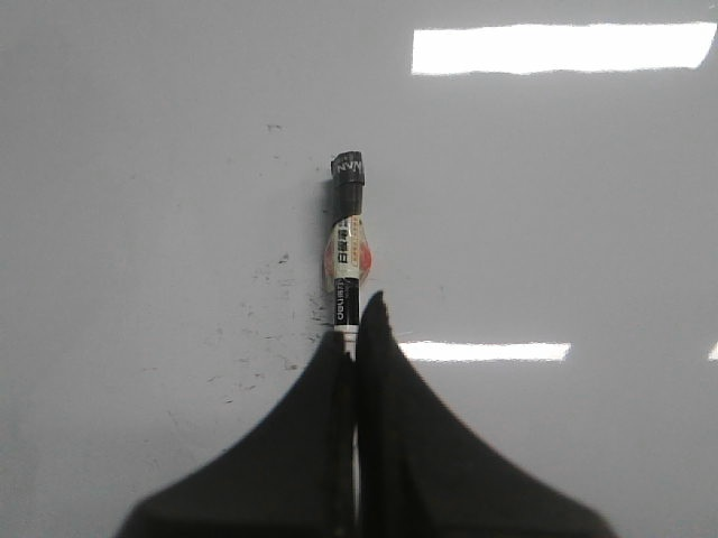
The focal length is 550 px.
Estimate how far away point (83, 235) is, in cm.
35.0
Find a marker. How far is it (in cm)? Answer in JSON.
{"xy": [348, 257], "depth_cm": 31.3}
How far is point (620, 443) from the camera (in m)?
0.33
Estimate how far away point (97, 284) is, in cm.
34.3
